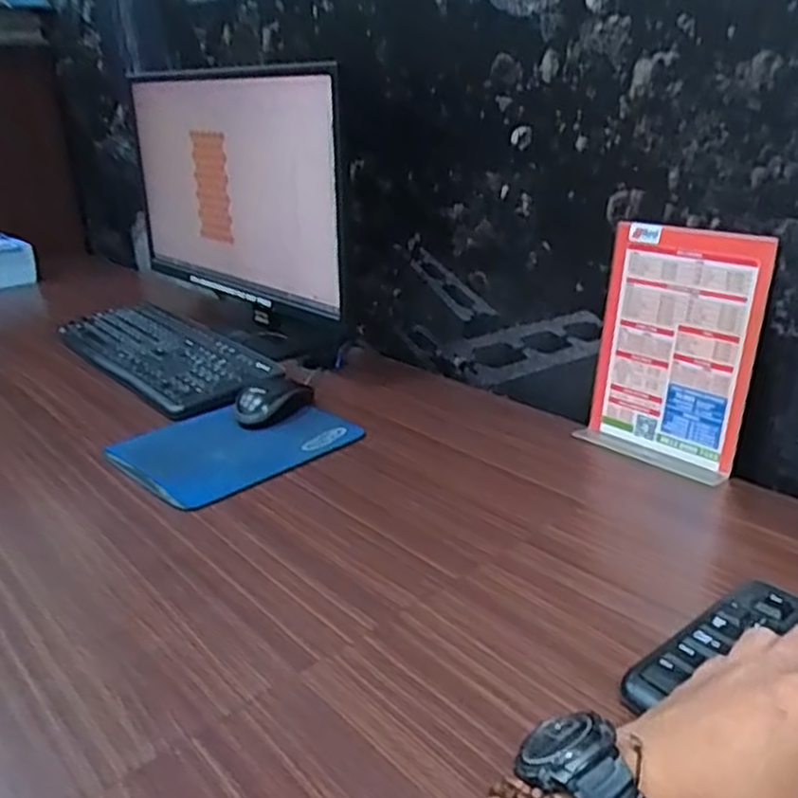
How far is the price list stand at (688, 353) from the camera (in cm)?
69.8
